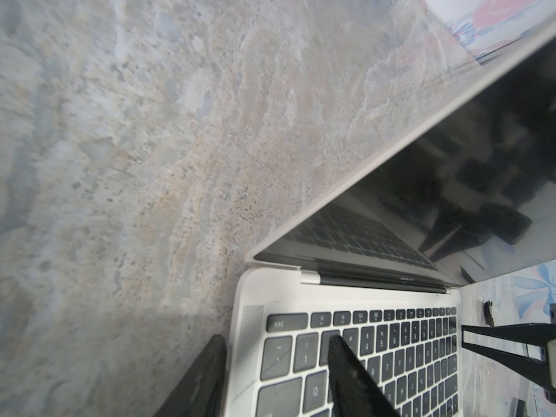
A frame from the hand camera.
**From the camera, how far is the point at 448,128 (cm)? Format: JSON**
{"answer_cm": 5.5}

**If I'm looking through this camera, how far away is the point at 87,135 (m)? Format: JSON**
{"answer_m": 0.076}

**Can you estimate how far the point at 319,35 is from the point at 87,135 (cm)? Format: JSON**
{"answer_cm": 14.7}

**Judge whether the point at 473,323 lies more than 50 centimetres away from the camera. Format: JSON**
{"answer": false}

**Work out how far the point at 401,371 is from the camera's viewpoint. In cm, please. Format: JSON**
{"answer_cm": 18.0}

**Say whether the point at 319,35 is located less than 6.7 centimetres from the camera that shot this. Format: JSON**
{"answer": false}

